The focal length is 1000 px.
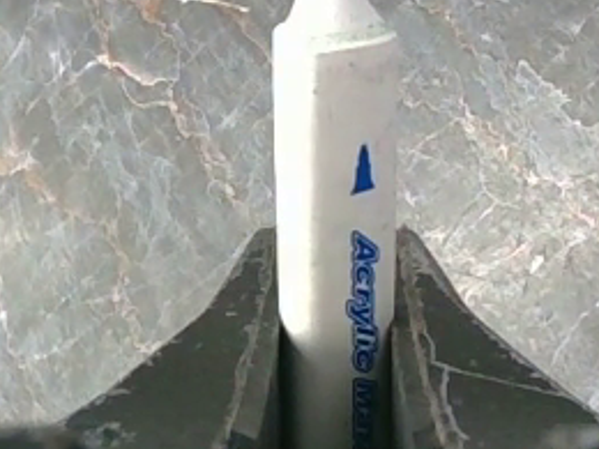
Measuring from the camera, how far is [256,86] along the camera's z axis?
33.7cm

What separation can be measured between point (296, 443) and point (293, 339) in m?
0.011

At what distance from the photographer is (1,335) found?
37.2 cm

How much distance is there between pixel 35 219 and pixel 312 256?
291mm

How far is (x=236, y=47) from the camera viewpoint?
13.62 inches

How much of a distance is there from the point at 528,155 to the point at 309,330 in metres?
0.191

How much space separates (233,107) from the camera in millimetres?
341

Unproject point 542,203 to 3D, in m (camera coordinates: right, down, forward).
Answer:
(0.069, -0.006, 0.278)

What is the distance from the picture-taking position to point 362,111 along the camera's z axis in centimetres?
9.9

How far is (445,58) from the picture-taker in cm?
30.3

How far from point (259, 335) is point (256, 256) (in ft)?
0.094

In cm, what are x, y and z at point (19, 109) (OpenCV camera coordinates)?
(-11.0, -4.6, 39.5)

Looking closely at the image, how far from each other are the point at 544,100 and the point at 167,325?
14.3cm

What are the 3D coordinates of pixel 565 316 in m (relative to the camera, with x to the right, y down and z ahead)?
(0.072, 0.024, 0.268)

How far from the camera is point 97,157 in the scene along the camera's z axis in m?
0.369

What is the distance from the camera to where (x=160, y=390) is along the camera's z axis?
9.0 cm

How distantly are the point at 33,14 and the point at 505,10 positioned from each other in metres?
0.203

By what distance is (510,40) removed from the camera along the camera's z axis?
0.961ft
